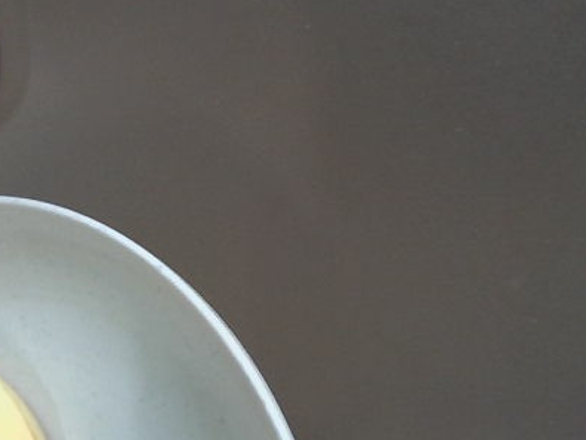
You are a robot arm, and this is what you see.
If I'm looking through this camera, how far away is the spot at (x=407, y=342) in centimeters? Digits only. 24.6
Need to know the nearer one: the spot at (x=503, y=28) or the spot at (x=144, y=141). spot at (x=503, y=28)
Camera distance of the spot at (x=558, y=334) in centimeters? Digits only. 22.6
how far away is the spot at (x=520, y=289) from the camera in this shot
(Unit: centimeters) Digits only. 23.2
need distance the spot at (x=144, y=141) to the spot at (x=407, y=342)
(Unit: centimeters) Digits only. 14.4
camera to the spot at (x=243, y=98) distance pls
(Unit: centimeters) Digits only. 28.3
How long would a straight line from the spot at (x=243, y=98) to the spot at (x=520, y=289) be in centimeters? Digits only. 13.2
